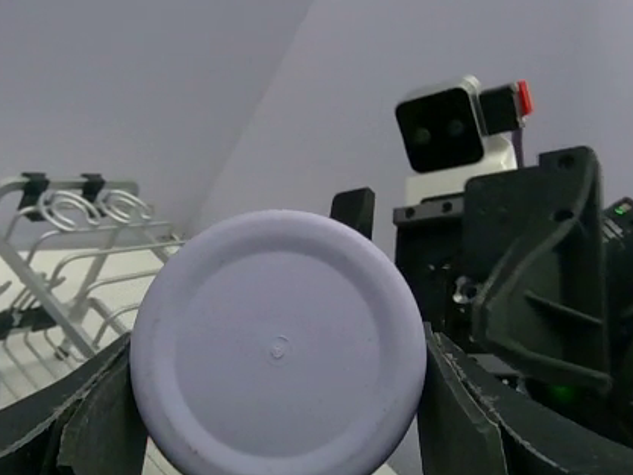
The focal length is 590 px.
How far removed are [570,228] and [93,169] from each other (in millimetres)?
747

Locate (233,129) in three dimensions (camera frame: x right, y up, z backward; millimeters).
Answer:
(-141, 180, -1013)

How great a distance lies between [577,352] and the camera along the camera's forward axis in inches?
8.68

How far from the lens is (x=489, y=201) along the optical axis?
26.6cm

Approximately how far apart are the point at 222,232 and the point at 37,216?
40.8cm

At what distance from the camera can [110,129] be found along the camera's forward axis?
2.684 ft

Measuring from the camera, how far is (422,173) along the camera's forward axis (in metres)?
0.324

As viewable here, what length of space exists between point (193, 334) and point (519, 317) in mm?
130

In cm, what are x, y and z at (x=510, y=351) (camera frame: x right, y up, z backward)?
(6.2, -3.7, -18.8)

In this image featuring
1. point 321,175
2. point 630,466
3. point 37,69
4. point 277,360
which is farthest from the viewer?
point 321,175

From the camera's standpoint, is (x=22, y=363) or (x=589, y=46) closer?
(x=22, y=363)

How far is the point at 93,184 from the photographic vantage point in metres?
0.519

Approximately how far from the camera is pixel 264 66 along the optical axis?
972 mm

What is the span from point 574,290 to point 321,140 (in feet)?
2.500

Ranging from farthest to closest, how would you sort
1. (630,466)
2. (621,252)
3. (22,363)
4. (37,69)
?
(37,69), (22,363), (621,252), (630,466)

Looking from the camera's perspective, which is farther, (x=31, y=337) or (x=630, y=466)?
(x=31, y=337)

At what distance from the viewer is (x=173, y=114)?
890 millimetres

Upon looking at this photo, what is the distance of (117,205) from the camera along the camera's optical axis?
52.8 centimetres

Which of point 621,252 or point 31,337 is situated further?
point 31,337

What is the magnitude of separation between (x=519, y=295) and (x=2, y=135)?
683mm

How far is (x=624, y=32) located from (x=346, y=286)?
77.0 cm

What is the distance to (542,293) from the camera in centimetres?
21.8

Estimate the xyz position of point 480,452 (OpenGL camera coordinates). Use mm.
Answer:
(23, -30, -80)
